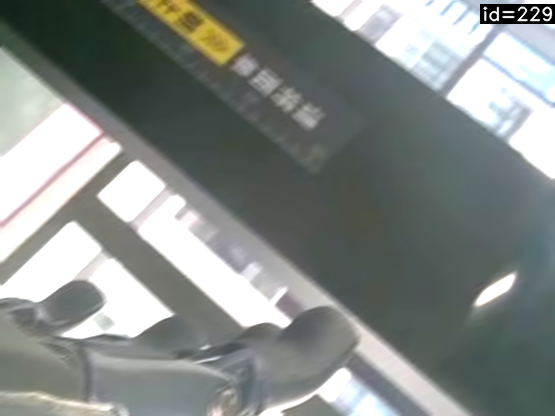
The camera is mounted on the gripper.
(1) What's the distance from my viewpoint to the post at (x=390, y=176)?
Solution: Estimated at 31.0 centimetres.
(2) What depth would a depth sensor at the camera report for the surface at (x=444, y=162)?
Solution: It's 31.7 centimetres away.
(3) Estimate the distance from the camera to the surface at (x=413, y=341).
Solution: Roughly 28.6 centimetres from the viewpoint.
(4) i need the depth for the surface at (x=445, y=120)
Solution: About 32.4 centimetres from the camera.
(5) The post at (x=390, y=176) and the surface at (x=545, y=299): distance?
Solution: They're about 8.2 centimetres apart.
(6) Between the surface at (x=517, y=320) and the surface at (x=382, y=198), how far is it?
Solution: They're about 7.5 centimetres apart.
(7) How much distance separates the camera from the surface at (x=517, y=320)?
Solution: 29.7 centimetres, roughly.
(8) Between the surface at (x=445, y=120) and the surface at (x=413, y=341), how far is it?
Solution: ~10.7 centimetres
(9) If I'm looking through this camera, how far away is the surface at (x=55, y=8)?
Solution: I'd say 31.4 centimetres.
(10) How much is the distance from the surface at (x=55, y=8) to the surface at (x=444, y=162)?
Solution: Approximately 20.3 centimetres.
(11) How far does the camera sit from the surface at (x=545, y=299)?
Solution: Its depth is about 30.3 centimetres.
